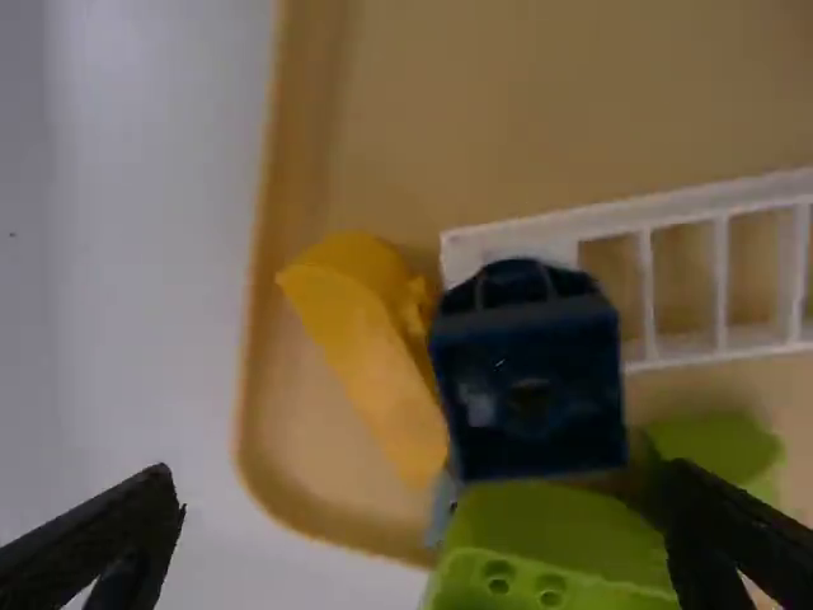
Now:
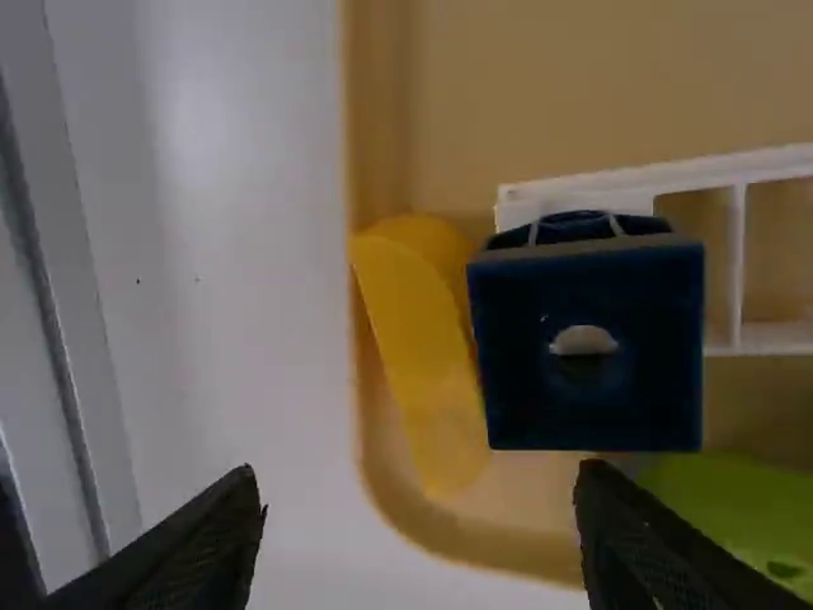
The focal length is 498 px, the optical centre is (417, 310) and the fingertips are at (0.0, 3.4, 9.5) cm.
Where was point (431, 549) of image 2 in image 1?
[294, 528]
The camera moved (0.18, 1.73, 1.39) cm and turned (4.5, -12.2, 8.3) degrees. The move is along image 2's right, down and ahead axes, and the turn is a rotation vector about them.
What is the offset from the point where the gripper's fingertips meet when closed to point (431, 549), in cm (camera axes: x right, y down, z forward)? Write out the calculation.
In image 1: (294, 528)
Lens distortion: small
Corrected for the turn = (294, 528) rotated by (-4.5, 12.2, -8.3) degrees = (435, 579)
Shift in y = 579 − 549 = 30 px
Pixels from centre = 579 − 310 = 269 px
Depth = (focal length × move down − pixels from centre × move ahead) / shift = (498 × 1.73 − 269 × 1.39) / 30 = (861.54 − 373.91) / 30 = 487.63 / 30 = 16.3 cm
Right of the camera = (x − centre x) × depth / focal length = (431 − 417) × 16.3 / 498 = 0.5 cm
Down from the camera = (y − centre y) × depth / focal length = (549 − 310) × 16.3 / 498 = 7.8 cm
Offset = (right, down, depth) − fingertips = (0.5, 7.8, 16.3) − (0.0, 3.4, 9.5) = (0.5, 4.4, 6.8) cm
Is that point where the fingertips would close? no
